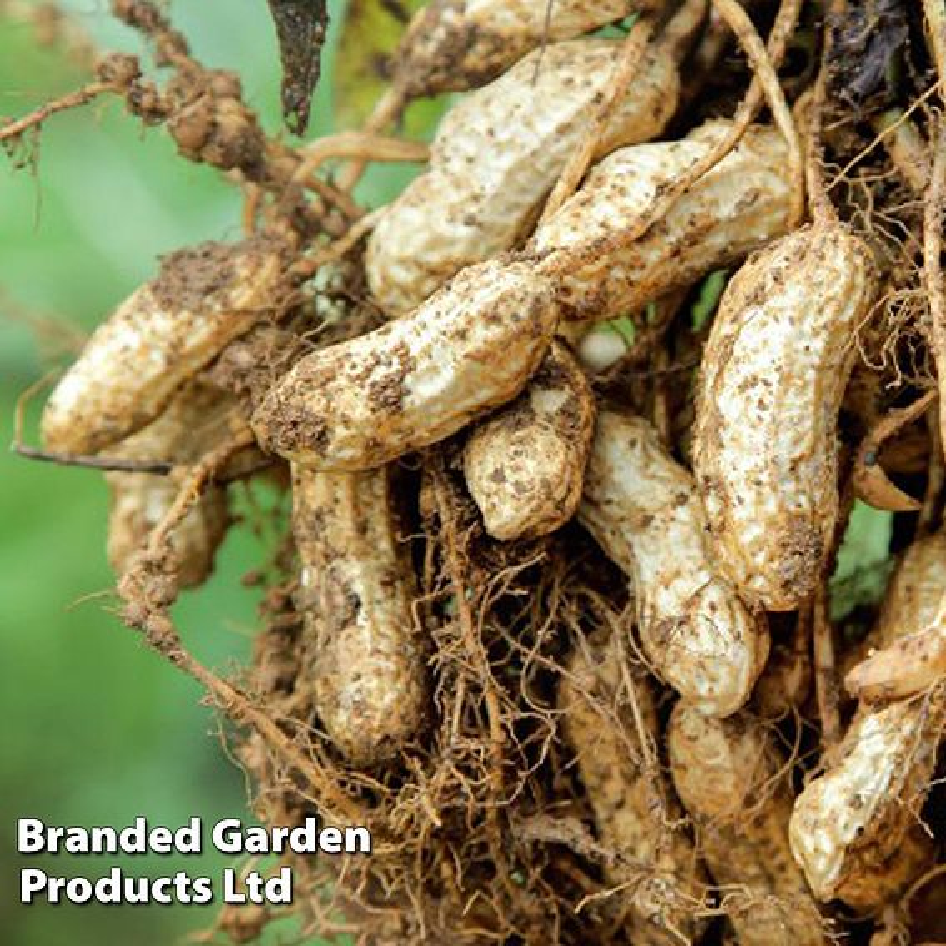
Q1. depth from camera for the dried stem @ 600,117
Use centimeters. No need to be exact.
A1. 26 centimeters

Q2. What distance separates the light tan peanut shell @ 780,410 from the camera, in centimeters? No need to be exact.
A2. 25 centimeters

